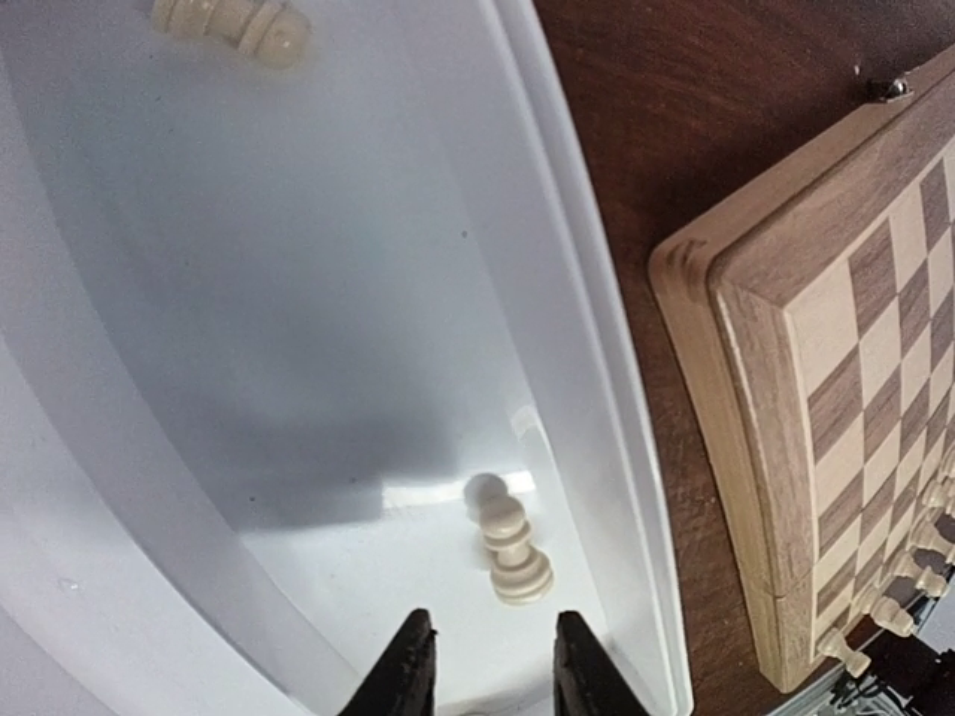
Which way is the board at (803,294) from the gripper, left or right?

The side of the gripper that the board at (803,294) is on is the right.

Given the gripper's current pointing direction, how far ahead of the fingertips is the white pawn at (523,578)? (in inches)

To be level with the white pawn at (523,578), the gripper must still advance 1.0 in.

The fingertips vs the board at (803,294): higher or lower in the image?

The fingertips are lower in the image.

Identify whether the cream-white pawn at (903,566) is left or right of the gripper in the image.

To center on the cream-white pawn at (903,566), the arm must translate right.

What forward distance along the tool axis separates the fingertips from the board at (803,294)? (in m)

The along-axis distance from the fingertips to the board at (803,294) works out to 0.049 m.

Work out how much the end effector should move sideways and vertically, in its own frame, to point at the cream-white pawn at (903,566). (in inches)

The in-plane displacement from the gripper axis to the cream-white pawn at (903,566) amounts to 9.6 in to the right and 4.2 in down.

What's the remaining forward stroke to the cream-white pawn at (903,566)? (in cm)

To be level with the cream-white pawn at (903,566), the gripper must still advance 8.7 cm.

